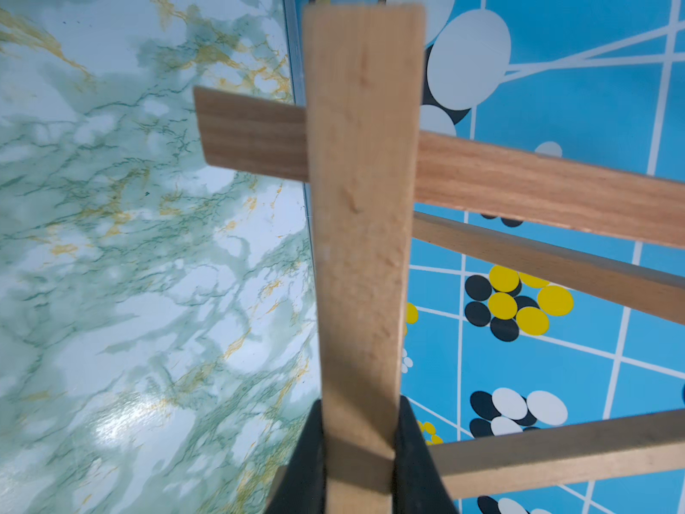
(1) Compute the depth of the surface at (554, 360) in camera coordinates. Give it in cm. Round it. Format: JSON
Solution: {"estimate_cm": 28}
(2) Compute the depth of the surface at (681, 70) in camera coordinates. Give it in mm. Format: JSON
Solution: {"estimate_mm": 191}
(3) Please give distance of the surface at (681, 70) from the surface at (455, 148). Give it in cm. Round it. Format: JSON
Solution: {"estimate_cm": 25}
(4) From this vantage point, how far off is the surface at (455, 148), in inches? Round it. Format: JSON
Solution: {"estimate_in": 3}
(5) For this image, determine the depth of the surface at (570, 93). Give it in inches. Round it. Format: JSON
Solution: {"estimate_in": 9}
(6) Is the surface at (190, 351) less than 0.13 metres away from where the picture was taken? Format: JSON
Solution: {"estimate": false}
